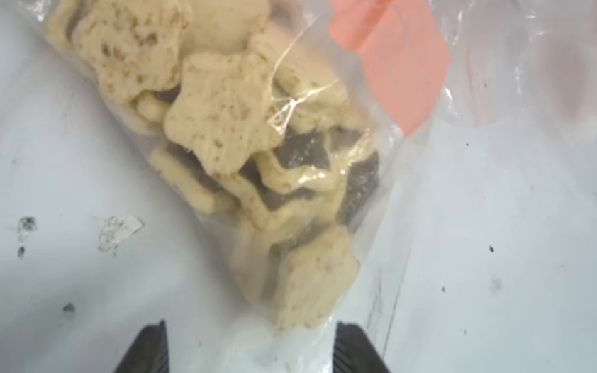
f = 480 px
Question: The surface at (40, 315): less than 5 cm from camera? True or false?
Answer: false

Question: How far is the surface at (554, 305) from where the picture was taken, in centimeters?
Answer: 22.8 cm

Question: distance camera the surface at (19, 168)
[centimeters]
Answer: 12.5 cm

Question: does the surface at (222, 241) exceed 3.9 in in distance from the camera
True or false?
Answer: true

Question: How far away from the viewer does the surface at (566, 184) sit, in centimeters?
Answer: 25.6 cm

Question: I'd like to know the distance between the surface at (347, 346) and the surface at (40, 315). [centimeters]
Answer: 7.8 cm

